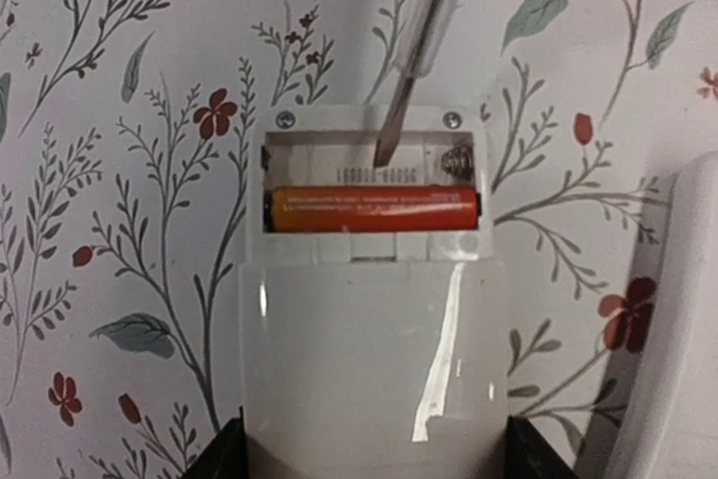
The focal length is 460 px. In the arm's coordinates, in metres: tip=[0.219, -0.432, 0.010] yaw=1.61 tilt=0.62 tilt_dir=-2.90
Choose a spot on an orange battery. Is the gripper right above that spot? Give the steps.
Orange battery: pixel (297, 209)
Spot straight below the gripper: (378, 442)
Gap right in the image ≈ -0.015 m
Gap up in the image ≈ 0.051 m
Image right, in the arm's axes = (cos(yaw), sin(yaw)) = (cos(1.61), sin(1.61)) = (-0.039, 0.999)
Image up, in the arm's axes = (-sin(yaw), cos(yaw)) = (-0.999, -0.039)
Move = gap right × image right + gap up × image up = -0.015 × (-0.039, 0.999) + 0.051 × (-0.999, -0.039) = (-0.050, -0.017) m
Target = tip + move = (0.219, -0.432) + (-0.050, -0.017) = (0.169, -0.449) m
Length of the move = √((-0.050)² + (-0.017)²) = 0.053 m
Lined up (within 0.02 m)? 0.053 ≥ 0.02, so no
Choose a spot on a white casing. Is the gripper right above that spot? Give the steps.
White casing: pixel (375, 381)
Spot straight below the gripper: (378, 442)
Gap right in the image ≈ 0.001 m
Gap up in the image ≈ 0.017 m
Image right, in the arm's axes = (cos(yaw), sin(yaw)) = (cos(1.61), sin(1.61)) = (-0.039, 0.999)
Image up, in the arm's axes = (-sin(yaw), cos(yaw)) = (-0.999, -0.039)
Move = gap right × image right + gap up × image up = 0.001 × (-0.039, 0.999) + 0.017 × (-0.999, -0.039) = (-0.017, 0.000) m
Target = tip + move = (0.219, -0.432) + (-0.017, 0.000) = (0.202, -0.432) m
Length of the move = √((-0.017)² + 0.000²) = 0.017 m
Lined up (within 0.02 m)? 0.017 < 0.02, so yes
